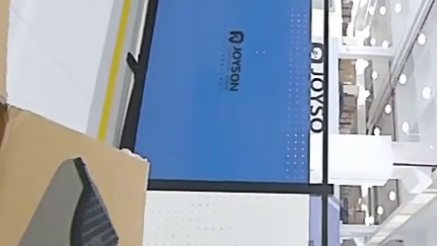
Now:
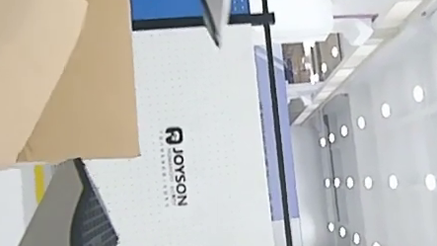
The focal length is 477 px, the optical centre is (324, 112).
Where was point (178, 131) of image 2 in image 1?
out of view
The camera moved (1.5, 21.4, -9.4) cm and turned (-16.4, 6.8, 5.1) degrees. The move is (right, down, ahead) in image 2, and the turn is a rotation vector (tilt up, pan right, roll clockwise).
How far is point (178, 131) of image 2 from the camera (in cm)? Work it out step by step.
Match in image 1: out of view, so can't triangulate
Estimated depth ≈ 243.1 cm
